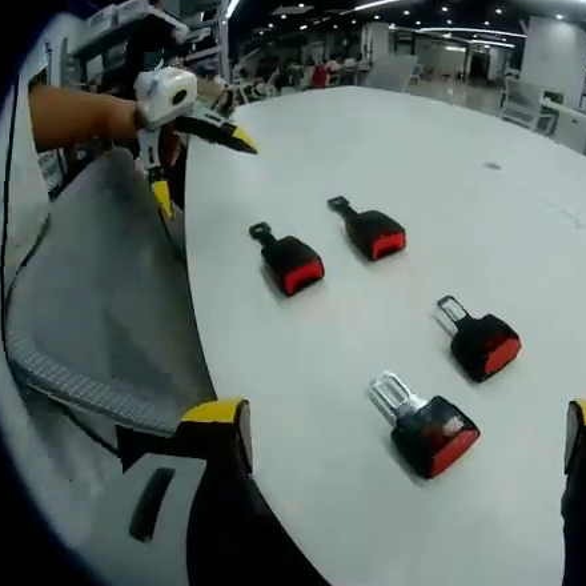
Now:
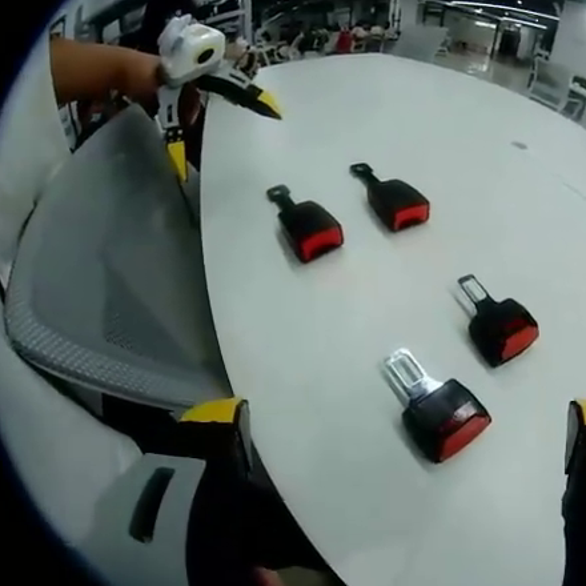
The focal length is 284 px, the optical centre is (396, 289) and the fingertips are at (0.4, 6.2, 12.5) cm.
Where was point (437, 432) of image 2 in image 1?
[427, 449]
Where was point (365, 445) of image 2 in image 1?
[357, 466]
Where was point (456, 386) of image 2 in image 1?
[441, 403]
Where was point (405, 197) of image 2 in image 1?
[382, 227]
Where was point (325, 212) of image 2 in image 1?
[306, 246]
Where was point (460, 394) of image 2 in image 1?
[446, 410]
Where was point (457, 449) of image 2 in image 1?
[448, 464]
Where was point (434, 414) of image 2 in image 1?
[423, 431]
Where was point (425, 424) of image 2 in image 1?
[414, 441]
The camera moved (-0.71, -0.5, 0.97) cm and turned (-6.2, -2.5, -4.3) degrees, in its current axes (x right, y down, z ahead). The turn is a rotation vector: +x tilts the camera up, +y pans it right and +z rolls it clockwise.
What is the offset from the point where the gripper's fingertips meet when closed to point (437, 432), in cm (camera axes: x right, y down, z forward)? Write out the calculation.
In image 1: (427, 449)
Lens distortion: too large to triangulate
Depth: about 16.7 cm
Right of the camera: about 2.7 cm
Down from the camera: about 9.4 cm
From the fingertips = (right, down, depth) - fingertips = (2.7, 9.4, 16.7) - (0.4, 6.2, 12.5) = (2.3, 3.2, 4.2) cm
Is that point where the fingertips would close? no
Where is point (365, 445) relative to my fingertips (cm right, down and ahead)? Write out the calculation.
In image 1: (357, 466)
Lens distortion: too large to triangulate
Depth: about 18.0 cm
Right of the camera: about -2.2 cm
Down from the camera: about 11.2 cm
From the fingertips = (right, down, depth) - fingertips = (-2.2, 11.2, 18.0) - (0.4, 6.2, 12.5) = (-2.6, 5.0, 5.5) cm
Is that point where the fingertips would close? no
